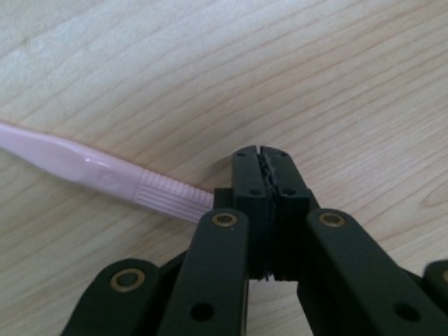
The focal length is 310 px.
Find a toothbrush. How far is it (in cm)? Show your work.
Pixel: (63, 157)
Opposite edges: (63, 177), (75, 142)
Size in the image = √((75 − 63)² + (177 − 142)²) = 37 px
Actual size ≈ 1.2 cm
Depth = focal length × actual size / size in the image = 310 × 1.2 / 37 = 10.1 cm
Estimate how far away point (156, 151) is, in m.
0.10
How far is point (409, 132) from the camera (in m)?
0.12
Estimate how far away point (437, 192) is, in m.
0.13
